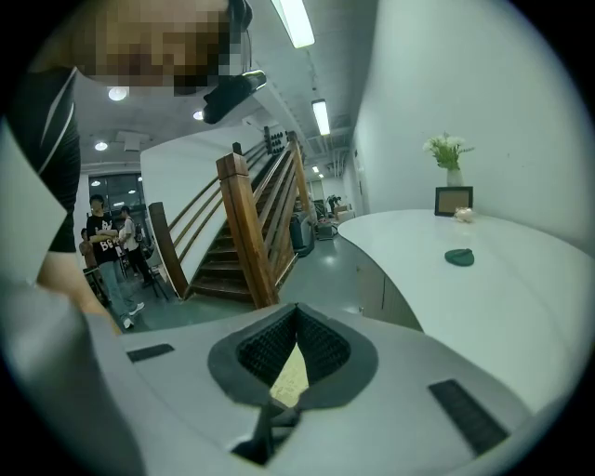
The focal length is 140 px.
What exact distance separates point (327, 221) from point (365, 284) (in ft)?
7.856

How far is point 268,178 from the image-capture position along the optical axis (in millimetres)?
1314

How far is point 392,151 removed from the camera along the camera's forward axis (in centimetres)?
107.6

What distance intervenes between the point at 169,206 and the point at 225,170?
56.11 inches

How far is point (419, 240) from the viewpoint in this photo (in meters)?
0.277

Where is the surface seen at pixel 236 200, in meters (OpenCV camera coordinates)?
(-0.393, -0.223, 0.842)

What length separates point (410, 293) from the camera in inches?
5.71

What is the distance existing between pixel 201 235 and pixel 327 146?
12.060ft

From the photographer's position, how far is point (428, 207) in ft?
2.407

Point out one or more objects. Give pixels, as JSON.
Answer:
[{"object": "seat", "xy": [290, 377]}]

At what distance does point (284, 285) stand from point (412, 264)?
58.03 inches

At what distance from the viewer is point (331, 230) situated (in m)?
2.821

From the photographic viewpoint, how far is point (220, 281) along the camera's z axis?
155.9 centimetres

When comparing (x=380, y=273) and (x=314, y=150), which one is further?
(x=314, y=150)

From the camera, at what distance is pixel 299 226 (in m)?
2.126

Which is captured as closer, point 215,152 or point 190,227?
point 190,227

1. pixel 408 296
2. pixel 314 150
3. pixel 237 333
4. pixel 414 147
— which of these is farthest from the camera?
pixel 314 150

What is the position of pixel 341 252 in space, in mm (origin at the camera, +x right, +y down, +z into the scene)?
(684, 271, 2156)
